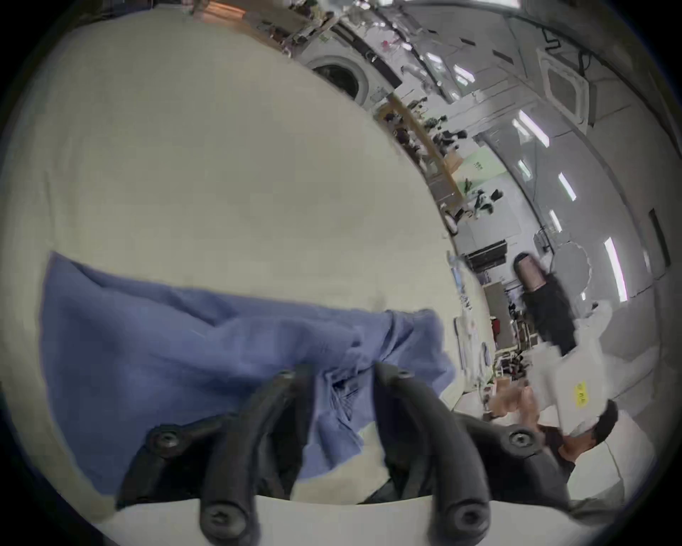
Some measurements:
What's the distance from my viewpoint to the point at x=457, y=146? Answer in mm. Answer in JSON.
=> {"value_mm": 3185}
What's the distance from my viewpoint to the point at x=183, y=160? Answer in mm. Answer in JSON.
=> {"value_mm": 120}
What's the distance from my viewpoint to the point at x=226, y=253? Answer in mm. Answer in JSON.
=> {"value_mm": 136}
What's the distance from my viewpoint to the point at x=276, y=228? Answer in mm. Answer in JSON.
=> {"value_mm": 178}
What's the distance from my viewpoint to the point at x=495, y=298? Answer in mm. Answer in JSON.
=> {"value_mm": 2780}
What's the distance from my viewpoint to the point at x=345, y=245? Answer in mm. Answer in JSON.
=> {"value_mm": 249}
